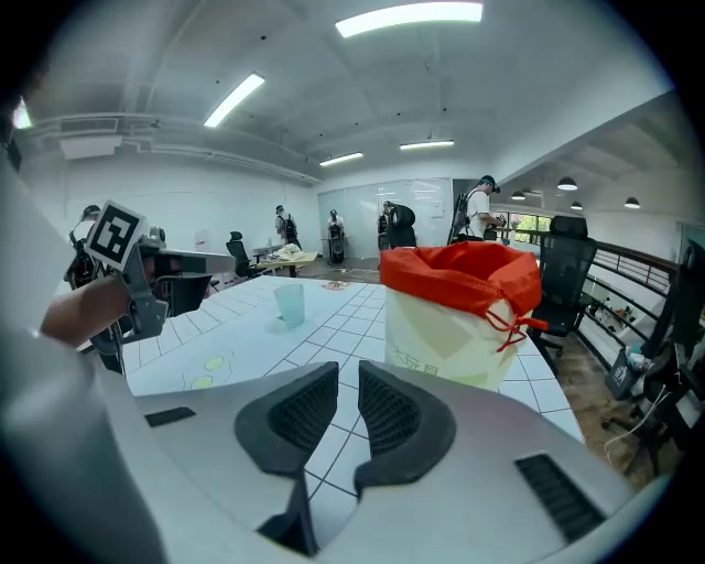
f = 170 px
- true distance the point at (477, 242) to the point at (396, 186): 5.1 m
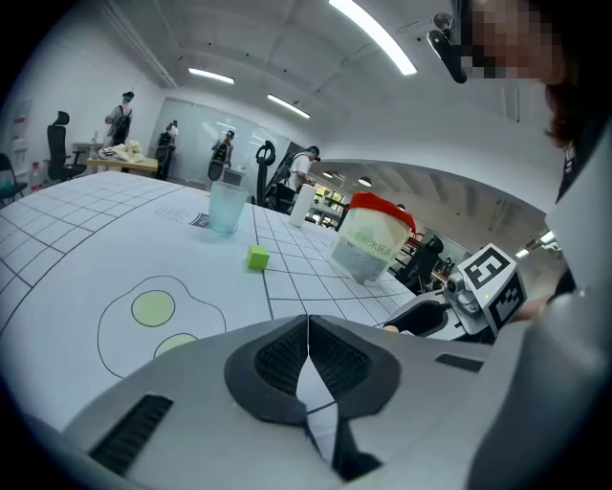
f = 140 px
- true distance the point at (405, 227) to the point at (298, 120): 5.5 m
